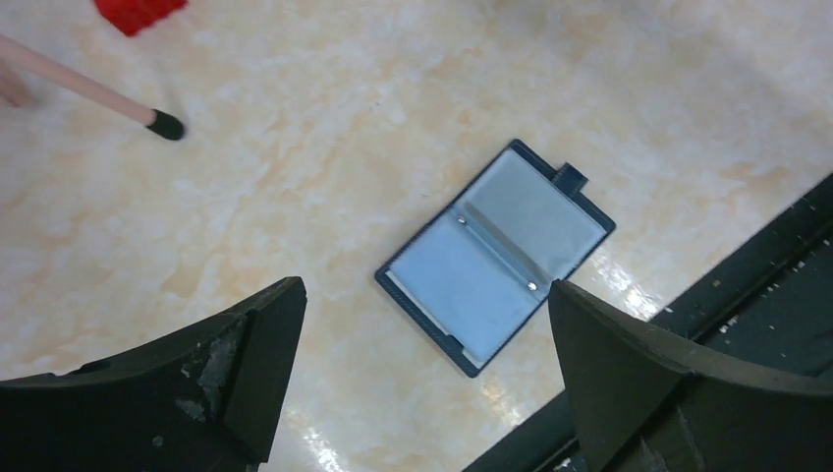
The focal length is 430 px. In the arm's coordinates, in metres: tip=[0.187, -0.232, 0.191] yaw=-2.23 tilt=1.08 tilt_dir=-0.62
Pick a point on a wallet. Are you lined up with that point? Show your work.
Wallet: at (513, 235)
Going straight down, the gripper lands at: (439, 308)
Gap right in the picture: about 0.055 m
Gap up in the picture: about 0.054 m
Picture right, in the arm's axes = (cos(yaw), sin(yaw)) = (cos(-2.23), sin(-2.23)) = (-0.612, -0.790)
Picture up, in the arm's axes = (-sin(yaw), cos(yaw)) = (0.790, -0.612)
Move = gap right * picture right + gap up * picture up = 0.055 * (-0.612, -0.790) + 0.054 * (0.790, -0.612) = (0.009, -0.076) m
Target = tip + move = (0.187, -0.232) + (0.009, -0.076) = (0.196, -0.308) m
Length of the move = sqrt(0.009^2 + (-0.076)^2) = 0.077 m
Lined up (within 0.02 m)? 0.077 >= 0.02, so no
